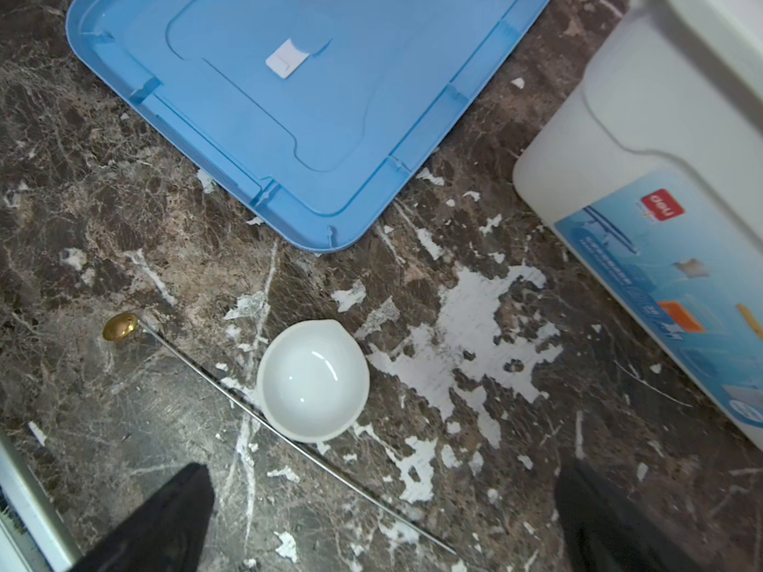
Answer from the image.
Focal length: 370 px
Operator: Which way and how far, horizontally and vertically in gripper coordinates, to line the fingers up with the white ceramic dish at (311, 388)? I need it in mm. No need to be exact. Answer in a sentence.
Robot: Move the gripper 41 millimetres to the left and 72 millimetres down.
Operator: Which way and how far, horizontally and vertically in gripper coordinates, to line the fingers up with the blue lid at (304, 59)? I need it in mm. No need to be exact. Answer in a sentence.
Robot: The in-plane displacement from the gripper axis to the blue lid at (304, 59) amounts to 54 millimetres to the left and 96 millimetres up.
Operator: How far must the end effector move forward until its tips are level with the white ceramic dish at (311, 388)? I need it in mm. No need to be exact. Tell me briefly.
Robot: Roughly 109 millimetres ahead of the tips.
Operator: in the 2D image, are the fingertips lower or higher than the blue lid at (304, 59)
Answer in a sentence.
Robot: In the 2D image, the fingertips appear lower than the blue lid at (304, 59).
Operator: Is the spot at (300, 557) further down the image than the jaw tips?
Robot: Yes.
